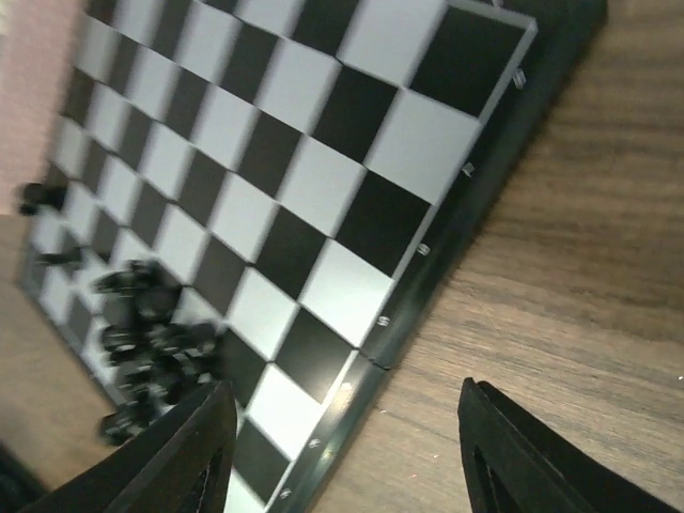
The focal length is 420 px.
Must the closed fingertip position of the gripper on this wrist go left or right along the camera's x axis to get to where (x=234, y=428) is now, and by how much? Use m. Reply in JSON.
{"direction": "left", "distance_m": 0.027}

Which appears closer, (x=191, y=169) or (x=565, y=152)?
(x=565, y=152)

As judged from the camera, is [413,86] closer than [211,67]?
Yes

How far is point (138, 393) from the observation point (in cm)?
23.0

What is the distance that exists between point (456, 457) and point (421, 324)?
0.178 feet

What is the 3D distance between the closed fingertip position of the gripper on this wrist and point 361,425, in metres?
0.094

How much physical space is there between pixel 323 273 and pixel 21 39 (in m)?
0.247

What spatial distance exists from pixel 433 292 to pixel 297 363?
68 mm

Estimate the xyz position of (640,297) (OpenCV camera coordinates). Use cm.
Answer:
(9.5, 1.3, 13.0)

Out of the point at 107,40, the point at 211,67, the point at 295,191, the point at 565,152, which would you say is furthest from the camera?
the point at 107,40

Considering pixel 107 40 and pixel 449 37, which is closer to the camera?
pixel 449 37

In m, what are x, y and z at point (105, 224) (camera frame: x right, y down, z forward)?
(-0.145, -0.019, 0.255)

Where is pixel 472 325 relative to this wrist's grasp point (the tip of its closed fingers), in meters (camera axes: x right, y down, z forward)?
(0.049, -0.008, 0.062)

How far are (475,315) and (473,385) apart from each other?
0.235 feet

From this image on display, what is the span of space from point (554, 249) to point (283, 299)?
109mm

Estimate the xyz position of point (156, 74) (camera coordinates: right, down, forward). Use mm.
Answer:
(-100, -99, 225)

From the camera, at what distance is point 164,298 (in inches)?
8.60

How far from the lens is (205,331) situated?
0.210 m

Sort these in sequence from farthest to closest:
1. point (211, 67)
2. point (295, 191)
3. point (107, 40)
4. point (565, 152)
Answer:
1. point (107, 40)
2. point (211, 67)
3. point (295, 191)
4. point (565, 152)

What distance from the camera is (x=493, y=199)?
5.57 inches

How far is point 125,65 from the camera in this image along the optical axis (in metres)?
0.239

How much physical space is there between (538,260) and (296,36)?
0.132 metres

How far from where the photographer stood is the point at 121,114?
24.3cm

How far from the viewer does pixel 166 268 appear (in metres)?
0.225

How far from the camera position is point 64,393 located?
0.320m

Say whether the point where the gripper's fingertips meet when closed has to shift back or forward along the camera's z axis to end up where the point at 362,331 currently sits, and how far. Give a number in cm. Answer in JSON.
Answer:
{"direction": "forward", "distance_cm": 6.8}

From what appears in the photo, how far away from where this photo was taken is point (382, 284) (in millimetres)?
159
